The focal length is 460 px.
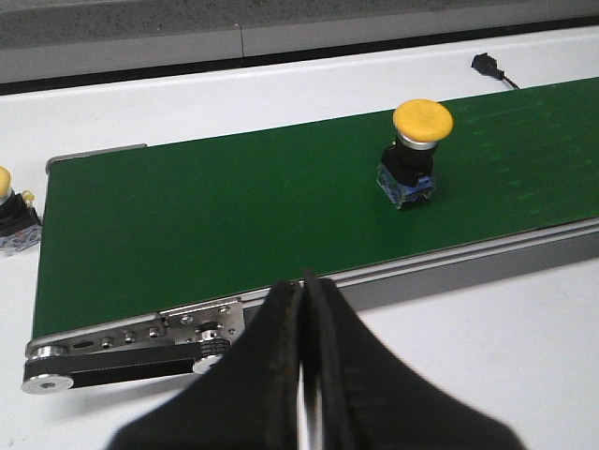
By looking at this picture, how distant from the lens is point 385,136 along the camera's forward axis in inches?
15.58

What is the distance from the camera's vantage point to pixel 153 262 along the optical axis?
1.036 ft

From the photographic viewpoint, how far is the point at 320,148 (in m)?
0.386

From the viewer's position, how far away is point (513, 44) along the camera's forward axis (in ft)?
1.996

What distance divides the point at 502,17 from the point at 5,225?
616 millimetres

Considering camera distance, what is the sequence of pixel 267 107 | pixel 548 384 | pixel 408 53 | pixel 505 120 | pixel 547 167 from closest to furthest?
pixel 548 384, pixel 547 167, pixel 505 120, pixel 267 107, pixel 408 53

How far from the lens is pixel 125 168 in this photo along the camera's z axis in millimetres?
368

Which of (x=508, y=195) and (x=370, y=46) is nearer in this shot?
(x=508, y=195)

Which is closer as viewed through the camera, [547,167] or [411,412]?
[411,412]

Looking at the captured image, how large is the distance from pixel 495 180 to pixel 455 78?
238 mm

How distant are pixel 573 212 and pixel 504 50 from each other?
33.0 cm

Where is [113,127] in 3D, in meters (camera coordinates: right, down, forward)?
(-0.200, -0.082, 0.495)

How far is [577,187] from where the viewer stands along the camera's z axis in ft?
1.193

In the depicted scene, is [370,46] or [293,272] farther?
[370,46]

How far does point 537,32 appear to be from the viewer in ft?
2.077

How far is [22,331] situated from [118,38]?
31.6 cm

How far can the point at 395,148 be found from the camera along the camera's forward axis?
0.323m

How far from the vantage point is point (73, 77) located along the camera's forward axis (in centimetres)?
53.8

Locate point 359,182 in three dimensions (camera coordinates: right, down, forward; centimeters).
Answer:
(4.7, -1.7, 36.4)

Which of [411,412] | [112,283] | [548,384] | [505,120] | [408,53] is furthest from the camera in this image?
[408,53]

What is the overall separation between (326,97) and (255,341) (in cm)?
47.7

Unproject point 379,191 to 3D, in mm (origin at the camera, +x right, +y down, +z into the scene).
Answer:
(62, -10, 358)

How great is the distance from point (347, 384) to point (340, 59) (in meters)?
0.554
